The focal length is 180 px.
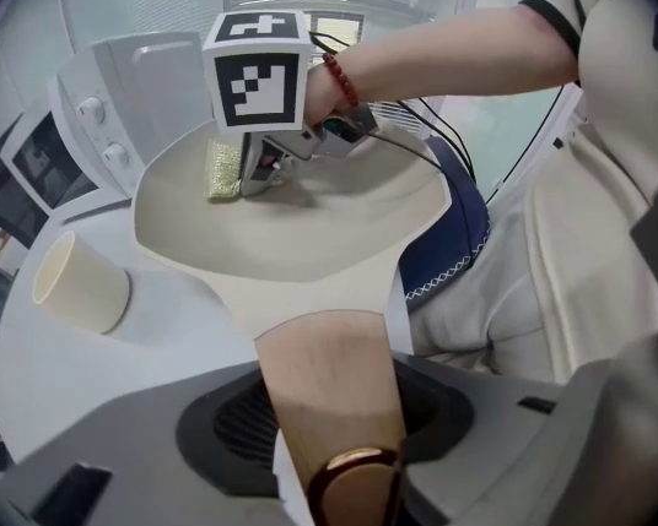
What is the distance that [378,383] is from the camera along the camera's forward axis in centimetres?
7.5

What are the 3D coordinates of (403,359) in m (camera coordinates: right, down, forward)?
(0.038, 0.048, 0.084)

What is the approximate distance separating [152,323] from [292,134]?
222 mm

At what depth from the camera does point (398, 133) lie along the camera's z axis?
0.669ft

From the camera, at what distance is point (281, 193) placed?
0.801 ft

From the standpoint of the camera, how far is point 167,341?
128mm

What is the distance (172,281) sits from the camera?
15.7cm

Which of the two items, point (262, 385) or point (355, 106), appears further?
point (355, 106)

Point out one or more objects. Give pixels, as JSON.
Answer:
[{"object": "navy cloth", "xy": [452, 243]}]

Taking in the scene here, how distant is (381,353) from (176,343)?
6.75 inches

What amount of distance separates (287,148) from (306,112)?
0.120 ft

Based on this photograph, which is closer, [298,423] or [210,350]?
[298,423]

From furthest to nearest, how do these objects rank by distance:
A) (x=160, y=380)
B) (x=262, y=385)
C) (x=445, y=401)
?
1. (x=160, y=380)
2. (x=262, y=385)
3. (x=445, y=401)

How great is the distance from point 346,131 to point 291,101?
81 mm

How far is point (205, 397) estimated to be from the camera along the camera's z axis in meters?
0.052

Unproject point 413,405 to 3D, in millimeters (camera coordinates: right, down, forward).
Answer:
(41, 67, 71)

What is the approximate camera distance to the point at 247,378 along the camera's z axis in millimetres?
73

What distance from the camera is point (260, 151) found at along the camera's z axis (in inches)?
6.02
